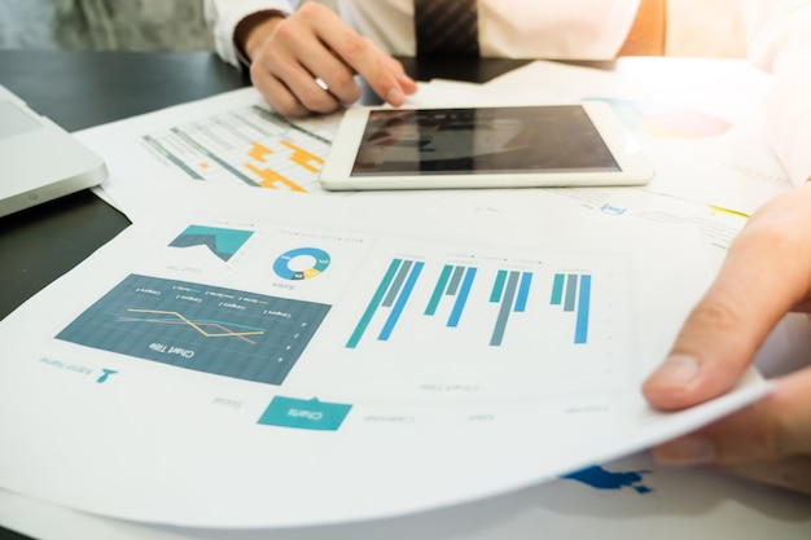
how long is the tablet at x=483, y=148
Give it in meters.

Approximately 0.19 m.

